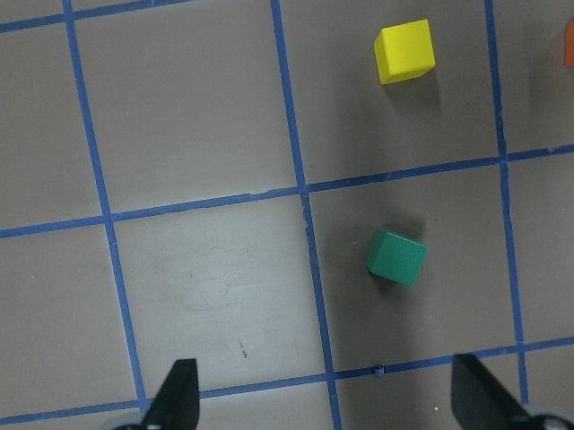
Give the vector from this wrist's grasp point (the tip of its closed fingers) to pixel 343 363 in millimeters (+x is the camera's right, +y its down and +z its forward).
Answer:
(55, 131, 365)

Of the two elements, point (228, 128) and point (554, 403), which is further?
point (554, 403)

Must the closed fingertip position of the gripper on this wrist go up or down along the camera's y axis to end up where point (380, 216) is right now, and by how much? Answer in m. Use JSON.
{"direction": "up", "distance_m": 0.056}

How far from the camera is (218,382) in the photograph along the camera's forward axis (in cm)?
52.9

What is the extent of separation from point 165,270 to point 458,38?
44.9cm

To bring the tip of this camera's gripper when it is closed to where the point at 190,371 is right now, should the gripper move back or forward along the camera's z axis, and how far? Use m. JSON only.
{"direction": "back", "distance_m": 0.025}

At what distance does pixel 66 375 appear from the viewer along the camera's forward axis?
528 mm

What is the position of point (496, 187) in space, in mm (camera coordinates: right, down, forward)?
(249, -32, 502)

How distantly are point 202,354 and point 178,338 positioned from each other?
3.7 centimetres

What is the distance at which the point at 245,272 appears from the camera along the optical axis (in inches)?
20.24

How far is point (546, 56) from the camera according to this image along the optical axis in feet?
1.597

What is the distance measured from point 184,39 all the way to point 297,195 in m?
0.226

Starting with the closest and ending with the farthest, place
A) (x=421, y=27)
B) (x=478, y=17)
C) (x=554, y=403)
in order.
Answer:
(x=421, y=27) < (x=478, y=17) < (x=554, y=403)

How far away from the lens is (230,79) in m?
0.490

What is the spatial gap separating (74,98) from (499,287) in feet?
1.853

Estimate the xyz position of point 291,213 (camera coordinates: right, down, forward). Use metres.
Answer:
(0.000, -0.001, 0.506)

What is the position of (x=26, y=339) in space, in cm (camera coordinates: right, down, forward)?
(-33.5, 15.8, 52.3)

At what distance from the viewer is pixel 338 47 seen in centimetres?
48.6

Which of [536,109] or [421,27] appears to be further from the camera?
[536,109]

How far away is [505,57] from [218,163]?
36.2 centimetres

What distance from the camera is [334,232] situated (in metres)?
0.509

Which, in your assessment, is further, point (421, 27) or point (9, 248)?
point (9, 248)

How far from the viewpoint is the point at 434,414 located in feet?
1.746

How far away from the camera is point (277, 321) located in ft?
1.707

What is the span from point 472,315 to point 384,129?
25.7cm

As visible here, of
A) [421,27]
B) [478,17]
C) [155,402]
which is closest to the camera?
[155,402]

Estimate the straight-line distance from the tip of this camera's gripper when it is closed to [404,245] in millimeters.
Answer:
326
